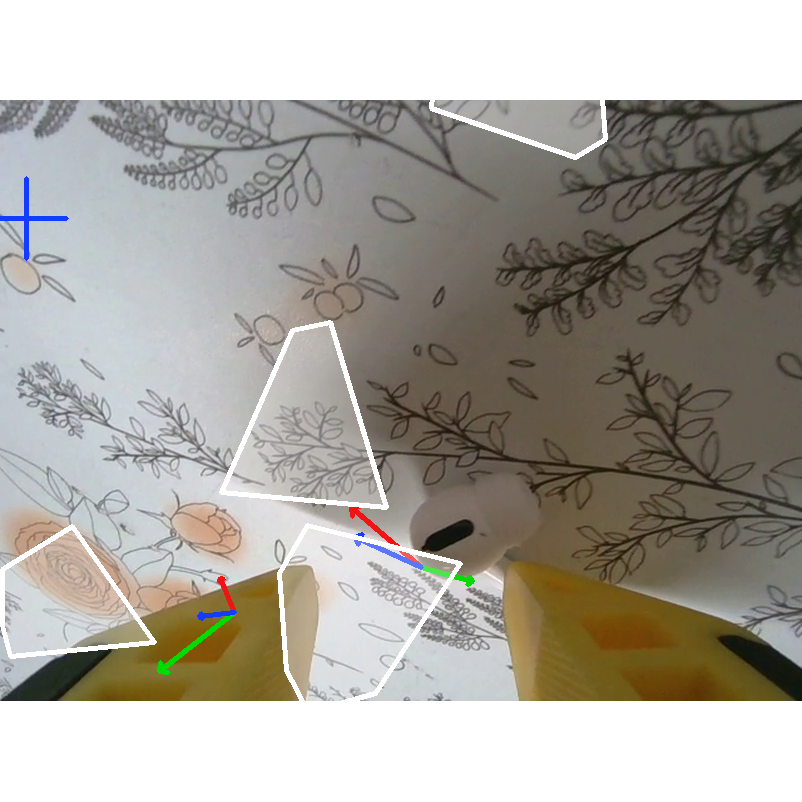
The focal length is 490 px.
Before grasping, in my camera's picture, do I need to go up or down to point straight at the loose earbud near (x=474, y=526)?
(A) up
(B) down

A

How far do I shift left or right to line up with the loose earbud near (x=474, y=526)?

right by 11 mm

